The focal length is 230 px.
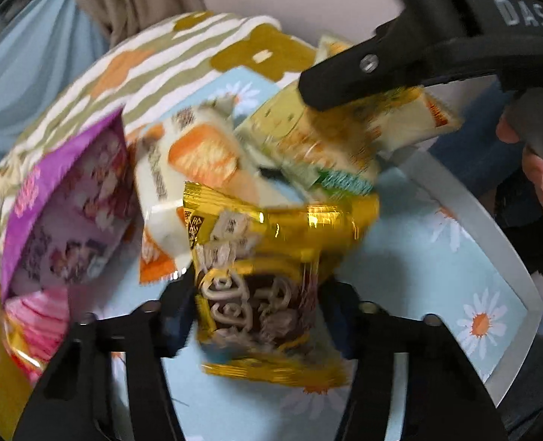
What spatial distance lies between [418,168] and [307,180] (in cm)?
8.5

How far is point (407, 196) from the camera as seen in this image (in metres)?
0.145

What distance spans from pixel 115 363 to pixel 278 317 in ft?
0.508

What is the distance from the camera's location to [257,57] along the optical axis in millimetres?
484

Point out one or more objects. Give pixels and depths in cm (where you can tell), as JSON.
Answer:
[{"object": "daisy-print tray", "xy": [461, 274]}, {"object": "gold foil snack pack", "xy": [261, 274], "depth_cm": 7.4}]

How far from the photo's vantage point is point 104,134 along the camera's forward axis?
0.306ft

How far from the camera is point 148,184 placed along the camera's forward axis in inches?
4.47

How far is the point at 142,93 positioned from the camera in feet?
1.655

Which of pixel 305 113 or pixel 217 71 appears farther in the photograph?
pixel 217 71

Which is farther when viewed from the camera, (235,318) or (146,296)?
(146,296)

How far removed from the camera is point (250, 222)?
76 millimetres

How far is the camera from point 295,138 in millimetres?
110

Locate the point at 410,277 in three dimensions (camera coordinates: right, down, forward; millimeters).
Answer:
(93, 40, 132)

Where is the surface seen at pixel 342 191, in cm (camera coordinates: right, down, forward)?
(3.6, -1.4, 11.4)

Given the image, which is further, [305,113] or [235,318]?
[305,113]

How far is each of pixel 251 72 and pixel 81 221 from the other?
0.217m

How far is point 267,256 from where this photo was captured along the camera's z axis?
0.075 metres

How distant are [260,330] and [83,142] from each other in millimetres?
124
